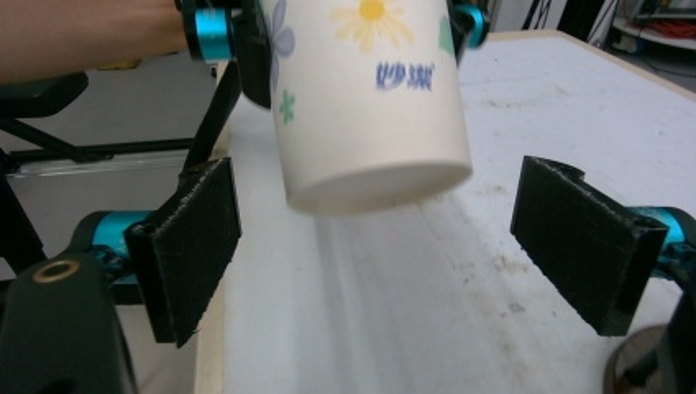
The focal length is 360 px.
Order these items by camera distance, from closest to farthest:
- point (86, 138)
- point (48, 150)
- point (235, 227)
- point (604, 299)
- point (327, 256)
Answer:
point (604, 299) → point (235, 227) → point (327, 256) → point (48, 150) → point (86, 138)

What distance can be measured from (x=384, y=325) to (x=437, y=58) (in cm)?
14.7

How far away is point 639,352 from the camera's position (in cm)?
17.2

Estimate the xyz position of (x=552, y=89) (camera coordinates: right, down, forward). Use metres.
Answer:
(0.241, -0.127, 0.415)

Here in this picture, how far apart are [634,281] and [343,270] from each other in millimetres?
167

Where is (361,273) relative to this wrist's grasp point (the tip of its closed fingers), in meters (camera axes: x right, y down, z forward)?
(0.000, 0.039, 0.109)

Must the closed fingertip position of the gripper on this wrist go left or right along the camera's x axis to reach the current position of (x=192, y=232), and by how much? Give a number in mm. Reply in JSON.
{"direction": "left", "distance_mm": 43}

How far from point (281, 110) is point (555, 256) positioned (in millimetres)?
81

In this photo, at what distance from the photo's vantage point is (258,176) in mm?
293

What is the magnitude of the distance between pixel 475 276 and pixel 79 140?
180.6cm

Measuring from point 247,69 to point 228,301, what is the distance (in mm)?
146

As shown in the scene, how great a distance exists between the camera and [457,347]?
186 millimetres

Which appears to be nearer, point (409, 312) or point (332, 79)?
point (332, 79)

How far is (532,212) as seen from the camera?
99 mm

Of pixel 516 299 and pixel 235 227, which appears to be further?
pixel 516 299

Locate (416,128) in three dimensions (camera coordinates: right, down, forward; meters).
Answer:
(0.017, -0.017, 0.089)

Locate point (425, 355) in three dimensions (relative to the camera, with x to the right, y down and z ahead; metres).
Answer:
(0.041, 0.081, 0.183)

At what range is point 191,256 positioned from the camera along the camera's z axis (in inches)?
3.09

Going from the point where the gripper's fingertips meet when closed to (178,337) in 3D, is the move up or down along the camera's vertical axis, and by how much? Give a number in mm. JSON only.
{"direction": "down", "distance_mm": 20}

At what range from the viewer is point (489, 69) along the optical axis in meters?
0.456

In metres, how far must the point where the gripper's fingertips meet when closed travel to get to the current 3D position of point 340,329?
0.104

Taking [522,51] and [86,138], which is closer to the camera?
[522,51]

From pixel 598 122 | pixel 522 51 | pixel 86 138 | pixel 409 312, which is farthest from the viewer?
pixel 86 138

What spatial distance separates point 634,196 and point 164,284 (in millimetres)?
330

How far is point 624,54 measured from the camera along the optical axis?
2.343 meters

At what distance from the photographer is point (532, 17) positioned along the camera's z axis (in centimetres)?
115.1

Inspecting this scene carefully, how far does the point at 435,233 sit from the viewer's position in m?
0.246
